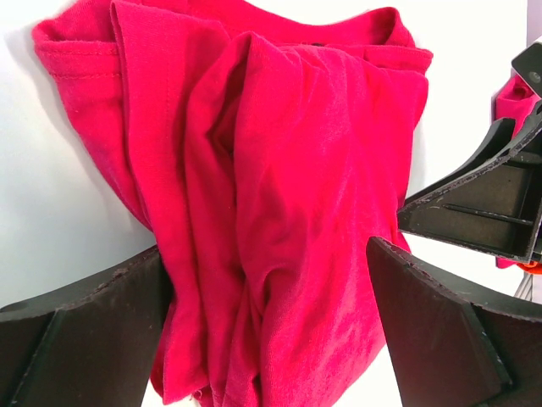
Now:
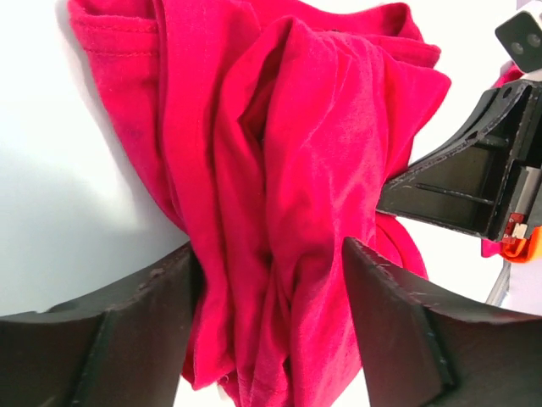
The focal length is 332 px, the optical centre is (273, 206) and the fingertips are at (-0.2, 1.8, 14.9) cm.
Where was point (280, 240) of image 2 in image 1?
[249, 254]
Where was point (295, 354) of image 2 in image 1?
[264, 372]
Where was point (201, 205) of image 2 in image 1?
[171, 219]
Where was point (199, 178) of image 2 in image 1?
[169, 192]
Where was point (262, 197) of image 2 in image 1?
[233, 211]
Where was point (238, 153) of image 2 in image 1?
[207, 168]
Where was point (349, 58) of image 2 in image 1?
[316, 70]
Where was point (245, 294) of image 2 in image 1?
[217, 310]
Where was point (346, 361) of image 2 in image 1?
[328, 383]
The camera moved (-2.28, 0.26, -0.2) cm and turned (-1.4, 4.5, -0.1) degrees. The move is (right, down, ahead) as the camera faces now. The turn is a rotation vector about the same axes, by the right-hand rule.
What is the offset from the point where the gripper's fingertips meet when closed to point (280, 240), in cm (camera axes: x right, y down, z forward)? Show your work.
In image 1: (249, 254)
Lens distortion: small
Corrected for the turn = (249, 254) rotated by (1.4, -4.5, 0.1) degrees = (223, 246)
Parallax in x = 223 − 280 = -57 px
Pixels from centre = 223 − 273 = -50 px
Depth = (focal length × move right − pixels from centre × move ahead) / parallax = (332 × (-2.28) − (-50) × (-0.2)) / (-57) = (-756.96 − 10) / (-57) = -766.96 / (-57) = 13.5 cm
Right of the camera = (x − centre x) × depth / focal length = (280 − 273) × 13.5 / 332 = 0.3 cm
Down from the camera = (y − centre y) × depth / focal length = (240 − 206) × 13.5 / 332 = 1.4 cm
Offset = (right, down, depth) − fingertips = (0.3, 1.4, 13.5) − (-0.2, 1.8, 14.9) = (0.5, -0.4, -1.4) cm
Between the fingers? maybe
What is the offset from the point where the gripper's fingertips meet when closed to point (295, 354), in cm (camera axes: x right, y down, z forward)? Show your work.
In image 1: (264, 372)
Lens distortion: small
Corrected for the turn = (264, 372) rotated by (1.4, -4.5, 0.1) degrees = (238, 363)
Parallax in x = 238 − 295 = -57 px
Pixels from centre = 238 − 273 = -35 px
Depth = (focal length × move right − pixels from centre × move ahead) / parallax = (332 × (-2.28) − (-35) × (-0.2)) / (-57) = (-756.96 − 7) / (-57) = -763.96 / (-57) = 13.4 cm
Right of the camera = (x − centre x) × depth / focal length = (295 − 273) × 13.4 / 332 = 0.9 cm
Down from the camera = (y − centre y) × depth / focal length = (354 − 206) × 13.4 / 332 = 6.0 cm
Offset = (right, down, depth) − fingertips = (0.9, 6.0, 13.4) − (-0.2, 1.8, 14.9) = (1.1, 4.2, -1.5) cm
Between the fingers? maybe
